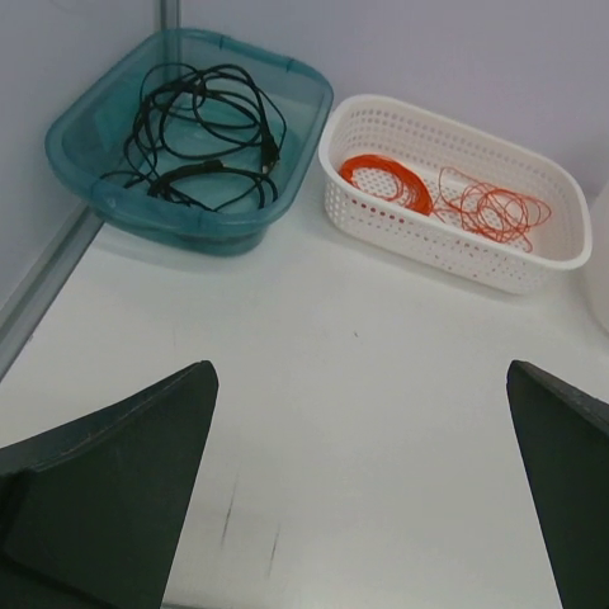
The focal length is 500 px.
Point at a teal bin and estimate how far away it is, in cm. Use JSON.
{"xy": [85, 140], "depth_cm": 52.4}
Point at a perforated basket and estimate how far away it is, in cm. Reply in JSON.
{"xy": [429, 142], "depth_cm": 73.0}
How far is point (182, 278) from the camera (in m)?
0.52
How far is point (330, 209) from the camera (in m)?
0.61
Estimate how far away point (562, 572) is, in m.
0.11
